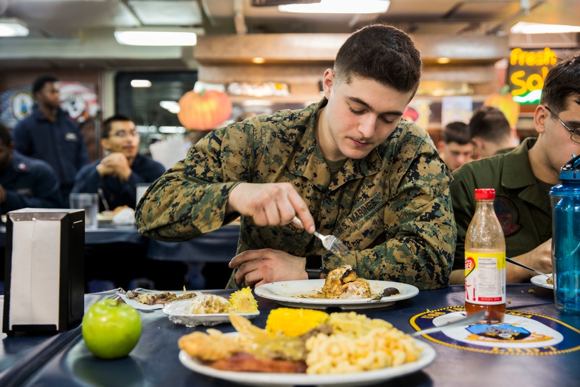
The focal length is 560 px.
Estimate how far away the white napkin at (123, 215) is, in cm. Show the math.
Endpoints: (112, 219), (135, 219)
Real span ≈ 15.4 cm
Span in pixels = 135 − 112 = 23 px
Depth = focal length × real span ÷ span in pixels = 560 × 15.4 ÷ 23 = 375.0 cm
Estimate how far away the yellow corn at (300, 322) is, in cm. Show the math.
Endpoints: (266, 320), (324, 323)
Real span ≈ 9.8 cm
Span in pixels = √((324 − 266)² + (323 − 320)²) = 58 px
Depth = focal length × real span ÷ span in pixels = 560 × 9.8 ÷ 58 = 94.6 cm
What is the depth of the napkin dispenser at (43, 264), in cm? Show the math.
Endpoints: (43, 208), (43, 333)
Real span ≈ 24.8 cm
Span in pixels = 333 − 208 = 125 px
Depth = focal length × real span ÷ span in pixels = 560 × 24.8 ÷ 125 = 111.1 cm
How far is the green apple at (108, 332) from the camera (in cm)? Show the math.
Endpoints: (111, 298), (111, 358)
Real span ≈ 10.2 cm
Span in pixels = 358 − 298 = 60 px
Depth = focal length × real span ÷ span in pixels = 560 × 10.2 ÷ 60 = 95.2 cm
